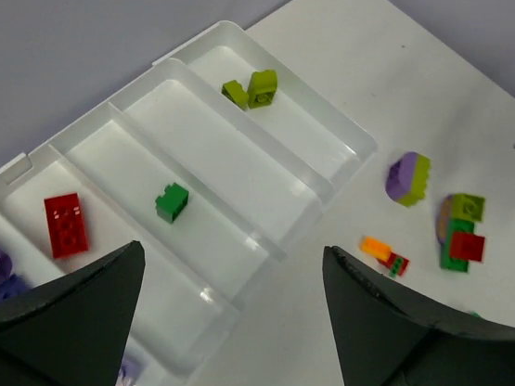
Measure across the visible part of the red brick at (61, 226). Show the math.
True span ~ 3.4 cm
Edge pixels: (49, 229), (85, 223)
Span in the image = sqrt((85 - 49)**2 + (229 - 223)**2) = 36 px
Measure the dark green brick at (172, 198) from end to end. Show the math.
True span ~ 4.0 cm
Edge pixels: (159, 217), (182, 187)
Span in the image = sqrt((182 - 159)**2 + (217 - 187)**2) = 38 px
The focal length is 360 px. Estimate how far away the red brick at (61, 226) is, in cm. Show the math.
Depth = focal length * true span / span in the image = 360 * 3.4 / 36 = 34.0 cm
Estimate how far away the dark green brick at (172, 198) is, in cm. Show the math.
Depth = focal length * true span / span in the image = 360 * 4.0 / 38 = 37.9 cm
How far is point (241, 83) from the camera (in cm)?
49.9
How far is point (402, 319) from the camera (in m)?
0.076
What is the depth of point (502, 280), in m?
0.464
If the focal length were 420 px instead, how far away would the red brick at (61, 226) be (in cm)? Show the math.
Depth = focal length * true span / span in the image = 420 * 3.4 / 36 = 39.7 cm
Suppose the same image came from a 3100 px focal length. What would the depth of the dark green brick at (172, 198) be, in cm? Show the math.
Depth = focal length * true span / span in the image = 3100 * 4.0 / 38 = 326.3 cm
